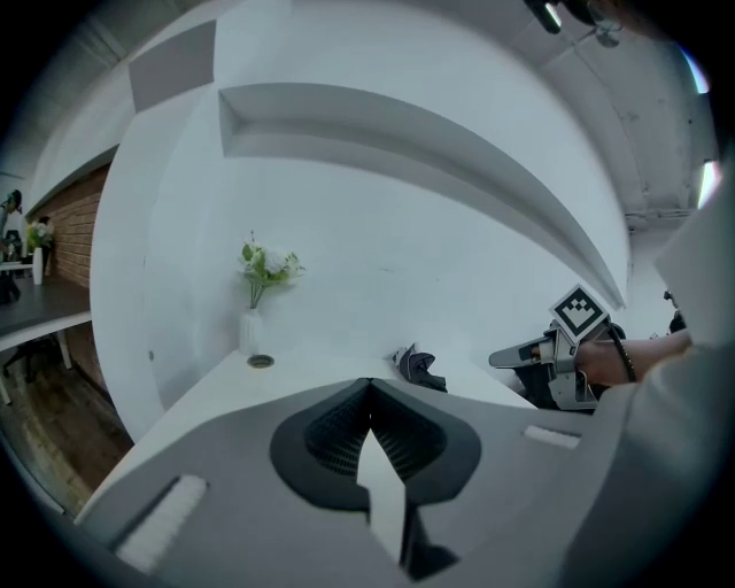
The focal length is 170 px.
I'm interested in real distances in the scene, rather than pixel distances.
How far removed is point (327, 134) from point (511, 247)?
801 millimetres

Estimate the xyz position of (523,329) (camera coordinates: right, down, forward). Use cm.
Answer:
(74.5, 17.1, 65.3)

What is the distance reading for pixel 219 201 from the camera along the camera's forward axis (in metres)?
0.392

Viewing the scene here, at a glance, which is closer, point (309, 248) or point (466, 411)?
point (466, 411)

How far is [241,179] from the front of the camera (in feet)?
1.300

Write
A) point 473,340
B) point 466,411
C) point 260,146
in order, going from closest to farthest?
point 466,411, point 260,146, point 473,340

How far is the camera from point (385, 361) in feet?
1.688

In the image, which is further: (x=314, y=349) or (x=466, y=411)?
(x=314, y=349)

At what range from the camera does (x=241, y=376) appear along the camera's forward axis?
1.008 ft

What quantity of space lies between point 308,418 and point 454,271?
591 mm

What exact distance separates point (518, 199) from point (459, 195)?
35.9cm

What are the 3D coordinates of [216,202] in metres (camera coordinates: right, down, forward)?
(-0.455, -0.275, 0.390)

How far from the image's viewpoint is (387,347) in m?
0.527

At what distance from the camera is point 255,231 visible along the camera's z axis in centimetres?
42.6

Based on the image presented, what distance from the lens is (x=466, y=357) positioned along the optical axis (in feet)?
1.954

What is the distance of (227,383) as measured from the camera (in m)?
0.272

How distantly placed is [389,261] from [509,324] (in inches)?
24.16

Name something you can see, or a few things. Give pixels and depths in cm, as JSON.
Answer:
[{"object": "umbrella", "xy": [419, 368], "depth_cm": 39.5}]
